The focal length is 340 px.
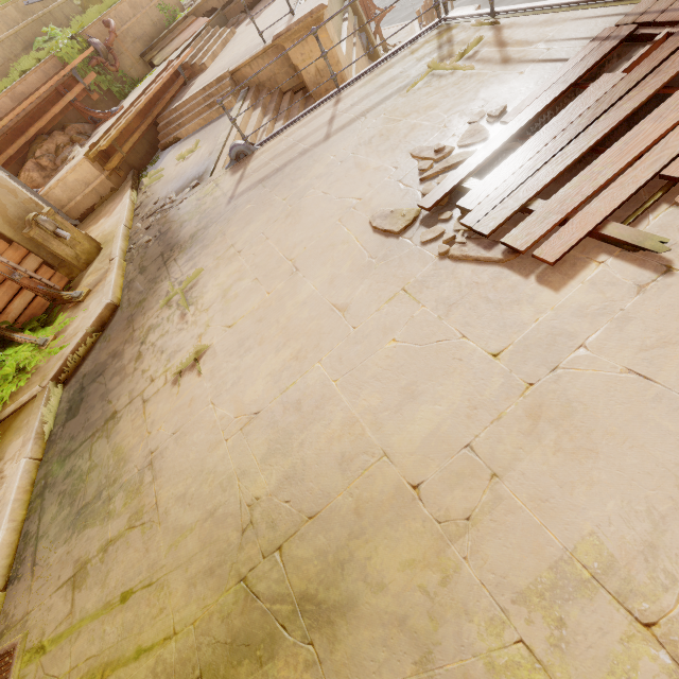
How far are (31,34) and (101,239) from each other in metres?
10.4

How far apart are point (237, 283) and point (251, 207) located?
5.78ft

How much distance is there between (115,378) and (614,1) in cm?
783

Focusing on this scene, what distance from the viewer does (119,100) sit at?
12664mm

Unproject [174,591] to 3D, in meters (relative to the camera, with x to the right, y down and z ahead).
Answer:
(-1.28, 1.95, 2.63)

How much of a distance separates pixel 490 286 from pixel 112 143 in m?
11.3

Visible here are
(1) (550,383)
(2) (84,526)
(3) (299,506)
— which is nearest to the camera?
(1) (550,383)

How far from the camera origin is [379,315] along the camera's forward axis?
314 centimetres

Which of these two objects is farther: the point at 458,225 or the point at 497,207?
the point at 458,225

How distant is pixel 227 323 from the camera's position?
13.7 feet

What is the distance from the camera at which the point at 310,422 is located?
2867 mm

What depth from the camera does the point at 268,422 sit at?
307cm

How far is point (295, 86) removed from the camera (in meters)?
10.0

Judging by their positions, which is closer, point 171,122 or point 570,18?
point 570,18

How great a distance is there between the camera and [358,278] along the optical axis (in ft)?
11.6

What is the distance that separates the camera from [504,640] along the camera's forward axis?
1.68m

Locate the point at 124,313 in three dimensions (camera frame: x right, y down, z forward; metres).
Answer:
(-3.60, -0.44, 5.70)

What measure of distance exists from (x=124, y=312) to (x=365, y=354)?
4758 millimetres

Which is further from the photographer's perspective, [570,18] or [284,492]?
[570,18]

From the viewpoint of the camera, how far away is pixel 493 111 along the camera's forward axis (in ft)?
12.7

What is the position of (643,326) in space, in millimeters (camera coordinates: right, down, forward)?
(1894, -83, 2115)

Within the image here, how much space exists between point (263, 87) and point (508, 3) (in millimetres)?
23101

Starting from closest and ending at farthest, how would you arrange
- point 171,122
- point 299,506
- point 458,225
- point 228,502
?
point 299,506 → point 228,502 → point 458,225 → point 171,122
